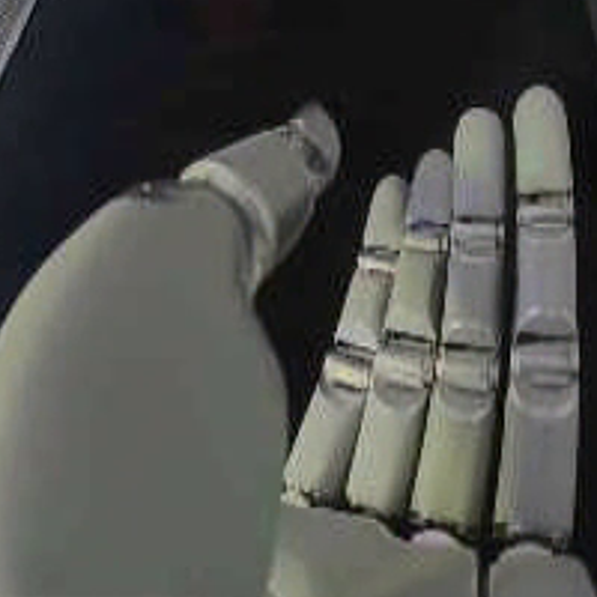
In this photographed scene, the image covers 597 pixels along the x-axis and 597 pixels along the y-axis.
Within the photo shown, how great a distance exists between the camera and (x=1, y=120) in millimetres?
951

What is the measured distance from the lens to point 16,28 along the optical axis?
1.05 meters

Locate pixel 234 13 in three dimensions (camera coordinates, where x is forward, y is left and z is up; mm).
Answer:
(778, 133, 494)

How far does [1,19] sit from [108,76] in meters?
0.65

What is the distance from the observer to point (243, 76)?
28.68 inches

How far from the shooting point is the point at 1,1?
989 millimetres

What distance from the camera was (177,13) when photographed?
0.83 metres

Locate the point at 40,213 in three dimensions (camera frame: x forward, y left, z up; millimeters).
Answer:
(799, 593, 153)

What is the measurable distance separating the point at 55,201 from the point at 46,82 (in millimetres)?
375

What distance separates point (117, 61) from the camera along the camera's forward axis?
85.2 cm

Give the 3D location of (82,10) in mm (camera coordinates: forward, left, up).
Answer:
(971, 639, 691)

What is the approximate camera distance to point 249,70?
728 mm

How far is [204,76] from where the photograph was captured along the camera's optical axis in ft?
2.49

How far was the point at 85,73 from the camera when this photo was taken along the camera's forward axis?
34.69 inches

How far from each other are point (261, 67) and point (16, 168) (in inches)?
27.08
